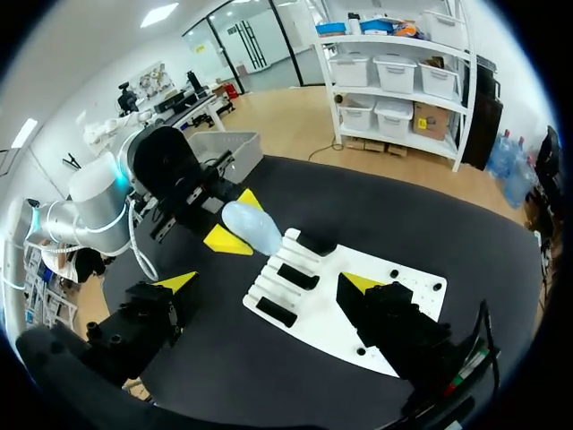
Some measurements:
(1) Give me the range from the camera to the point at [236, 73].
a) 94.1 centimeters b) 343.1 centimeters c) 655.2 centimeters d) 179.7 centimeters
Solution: b)
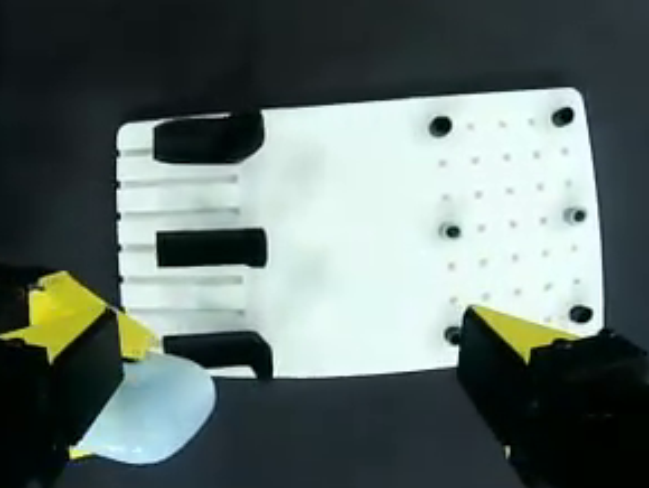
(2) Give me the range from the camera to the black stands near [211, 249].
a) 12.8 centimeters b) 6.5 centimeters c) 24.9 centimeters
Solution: c)
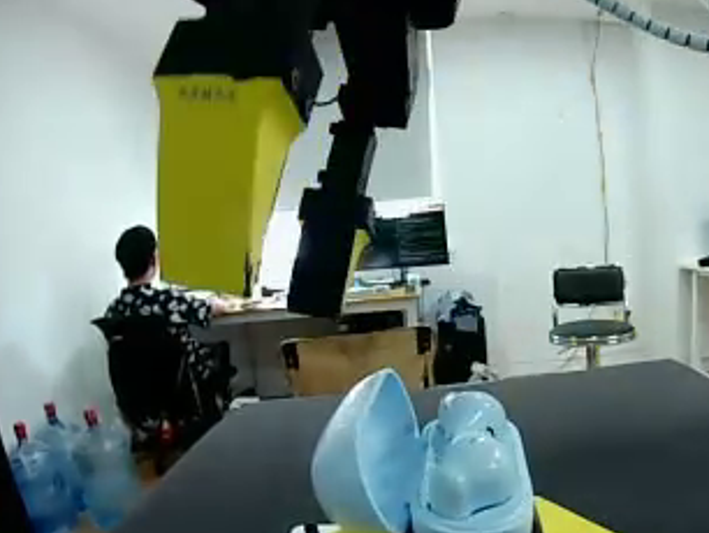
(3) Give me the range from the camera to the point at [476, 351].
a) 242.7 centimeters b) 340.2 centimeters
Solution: a)
